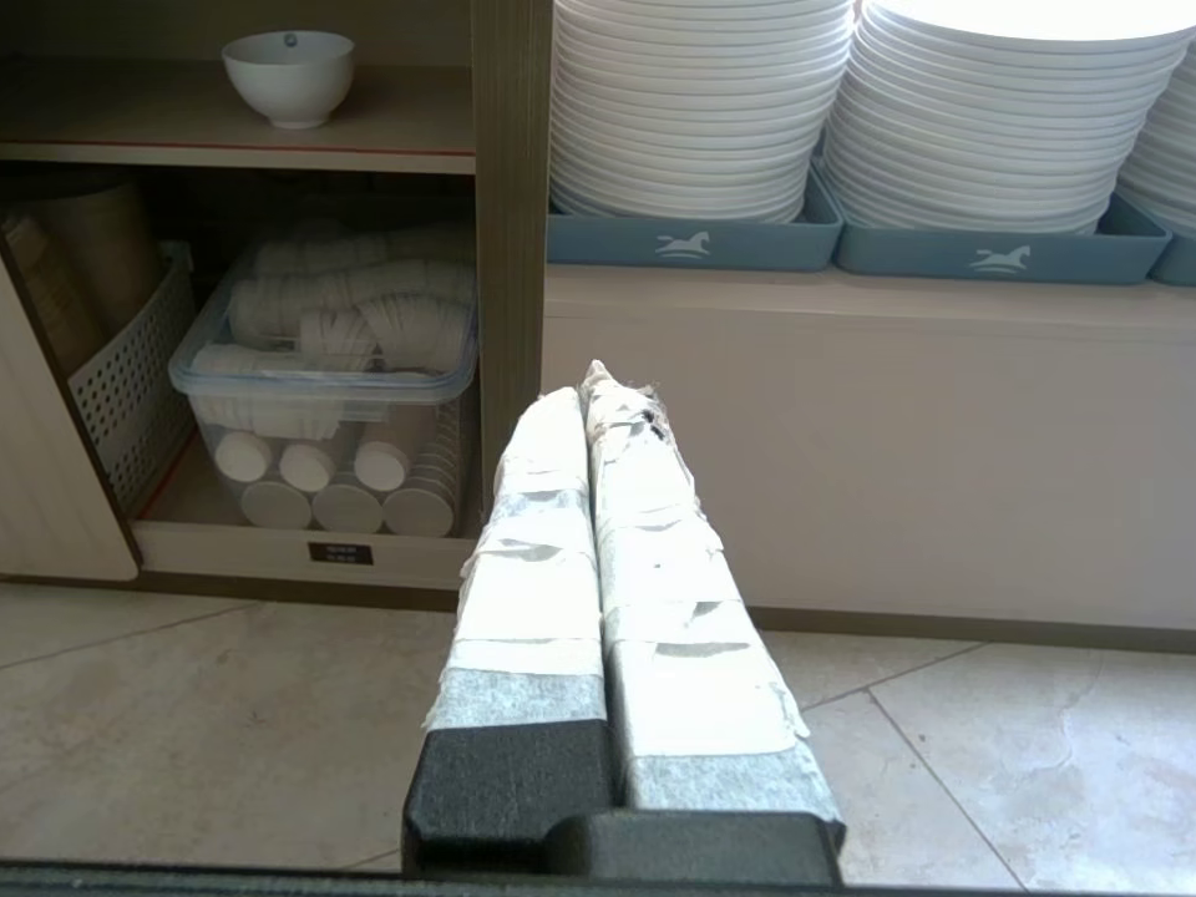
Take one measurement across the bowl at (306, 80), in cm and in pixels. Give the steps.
Actual size ≈ 10.5 cm
Edge pixels: (231, 80), (351, 80)
Apparent size = 351 − 231 = 120 px
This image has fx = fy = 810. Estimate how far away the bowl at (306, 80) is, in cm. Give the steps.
Depth = focal length × actual size / apparent size = 810 × 10.5 / 120 = 70.9 cm
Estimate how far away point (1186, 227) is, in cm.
68.0
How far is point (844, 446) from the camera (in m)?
0.742
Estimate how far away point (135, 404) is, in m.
0.935
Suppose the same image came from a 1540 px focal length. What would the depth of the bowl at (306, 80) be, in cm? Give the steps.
Depth = focal length × actual size / apparent size = 1540 × 10.5 / 120 = 134.8 cm
